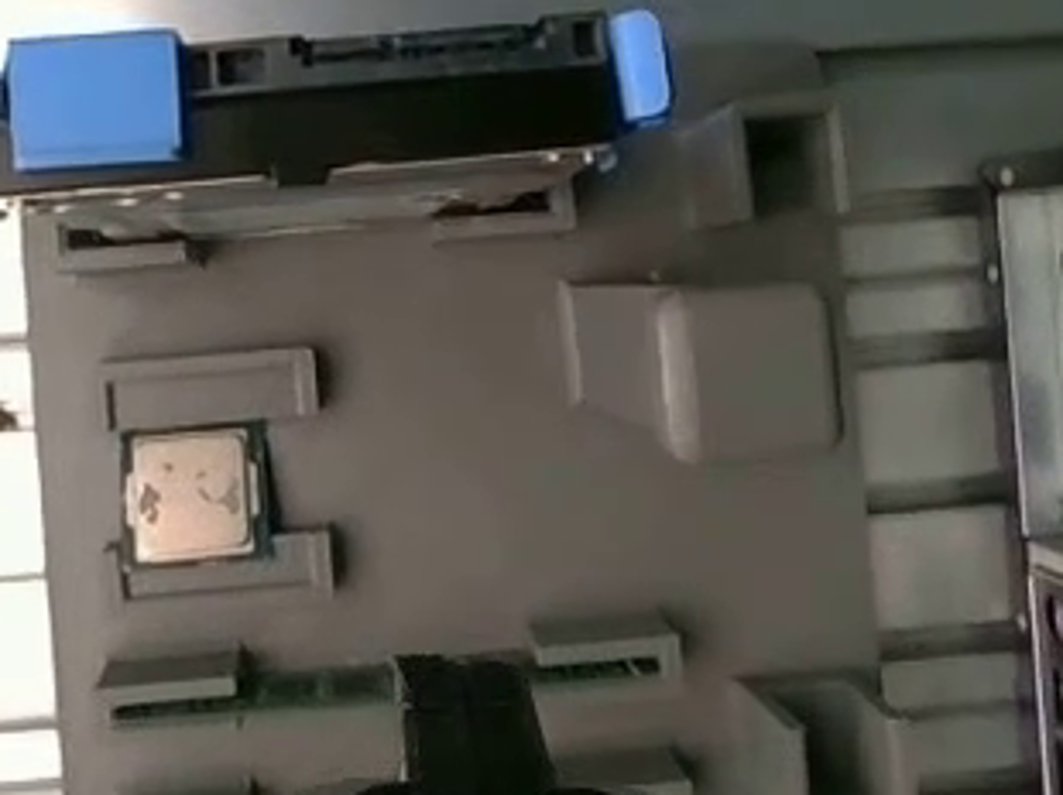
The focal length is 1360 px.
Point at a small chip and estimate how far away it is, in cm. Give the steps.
Position in the image: (190, 478)
Edge pixels: (123, 502), (257, 492)
Apparent span = √((257 − 123)² + (502 − 492)²) = 134 px
Physical span ≈ 3.4 cm
Distance from the camera = focal length × physical span / apparent span = 1360 × 3.4 / 134 = 34.5 cm
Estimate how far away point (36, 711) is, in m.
0.36
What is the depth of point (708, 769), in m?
0.36
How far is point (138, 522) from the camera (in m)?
0.34
